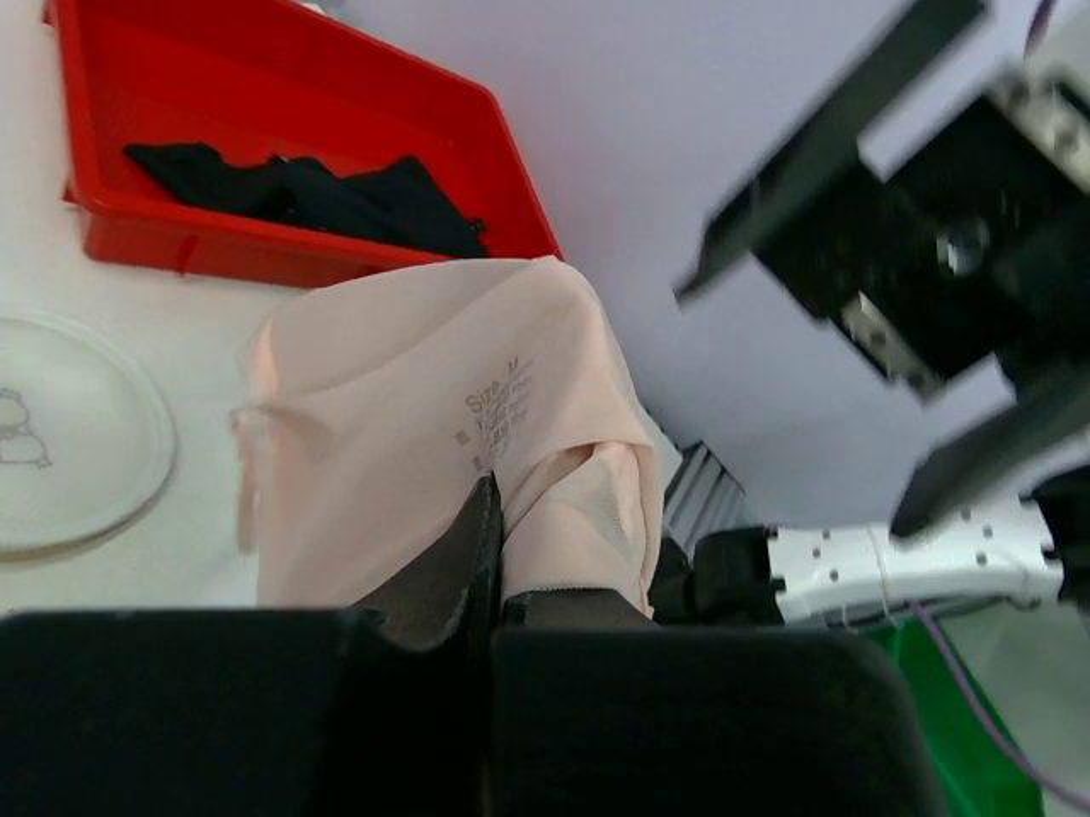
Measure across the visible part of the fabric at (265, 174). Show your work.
Physical span ≈ 30.5 cm
Endpoints: (125, 148), (458, 211)
Span in pixels = √((458 - 125)² + (211 - 148)²) = 339 px
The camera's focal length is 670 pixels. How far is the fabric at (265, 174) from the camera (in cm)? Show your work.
Depth = focal length · physical span / span in pixels = 670 · 30.5 / 339 = 60.3 cm
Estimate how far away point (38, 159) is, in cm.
46.2
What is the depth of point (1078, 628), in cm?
82.3
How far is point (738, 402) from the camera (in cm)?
81.4
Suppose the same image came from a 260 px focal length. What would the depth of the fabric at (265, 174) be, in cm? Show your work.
Depth = focal length · physical span / span in pixels = 260 · 30.5 / 339 = 23.4 cm
